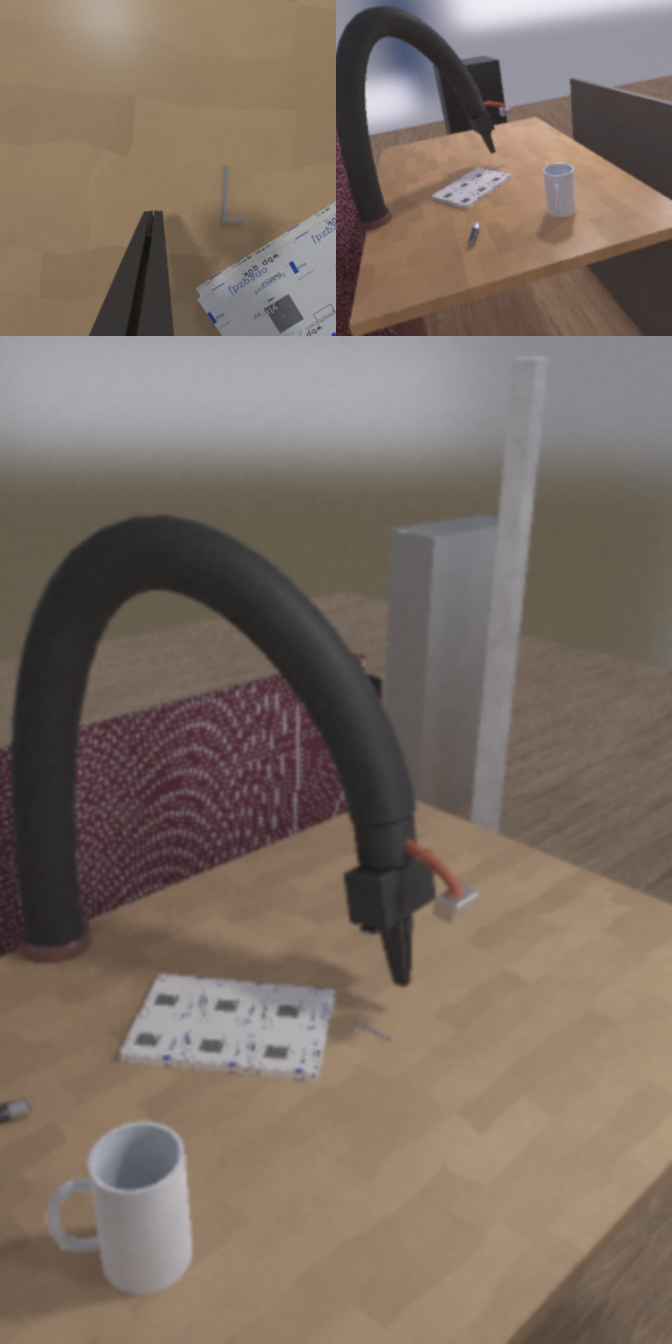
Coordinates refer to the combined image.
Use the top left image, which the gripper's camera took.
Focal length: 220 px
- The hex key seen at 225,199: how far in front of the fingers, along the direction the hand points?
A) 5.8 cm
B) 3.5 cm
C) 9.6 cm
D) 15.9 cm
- B
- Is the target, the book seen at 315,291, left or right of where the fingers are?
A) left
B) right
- B
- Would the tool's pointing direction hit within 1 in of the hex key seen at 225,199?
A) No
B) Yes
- A
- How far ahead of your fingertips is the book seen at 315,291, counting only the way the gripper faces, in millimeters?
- 15 mm
